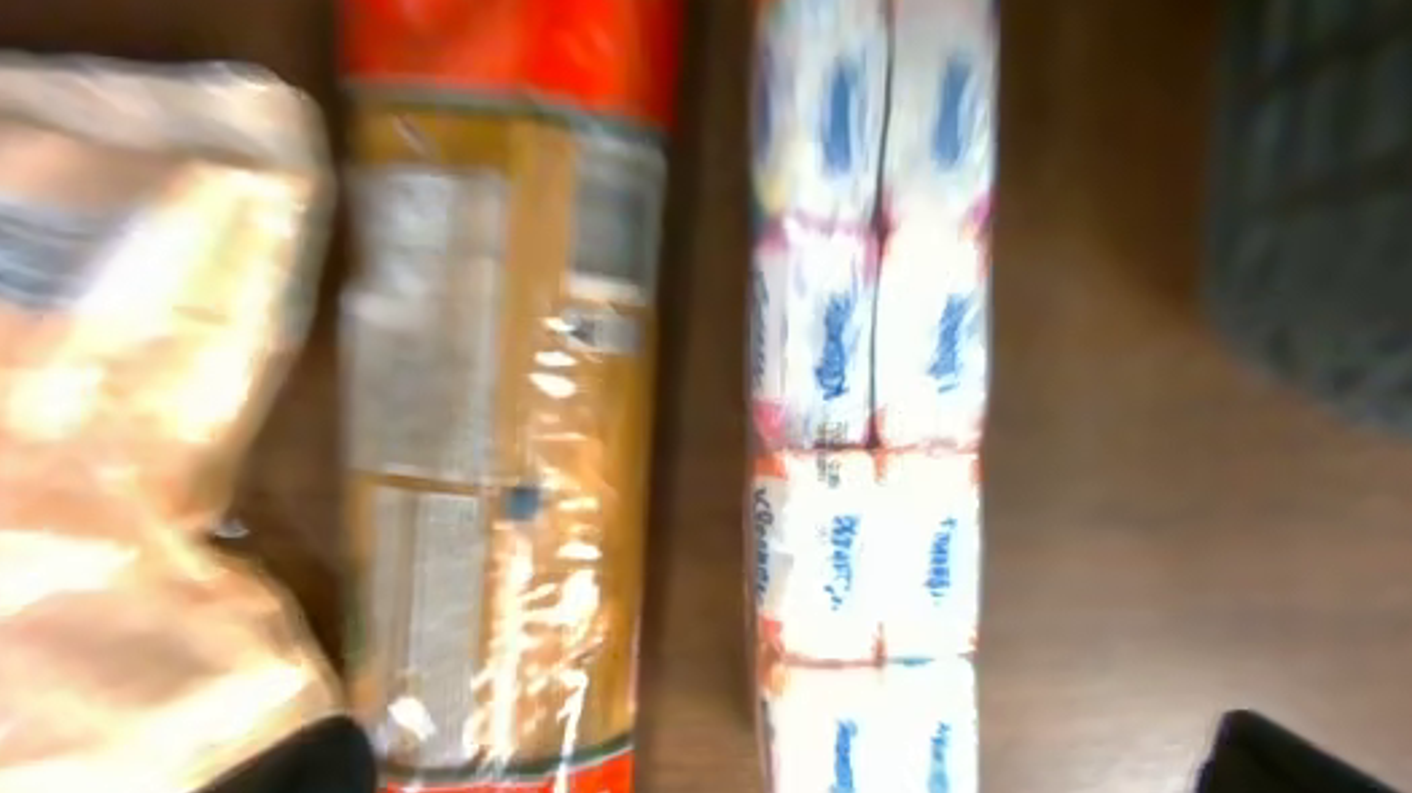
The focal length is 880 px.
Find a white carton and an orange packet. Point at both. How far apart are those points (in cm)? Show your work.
White carton: pixel (856, 428), depth ≈ 21.7 cm
Orange packet: pixel (496, 455), depth ≈ 23.4 cm
Offset in the image plane ≈ 9.6 cm
Depth offset = 23.4 - 21.7 = 1.7 cm
Straight-line distance = √(offset in the image plane² + depth offset²) = √(9.6² + 1.7²) = 9.7 cm
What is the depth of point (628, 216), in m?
0.242
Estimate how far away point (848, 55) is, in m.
0.205
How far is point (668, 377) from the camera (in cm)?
27.6
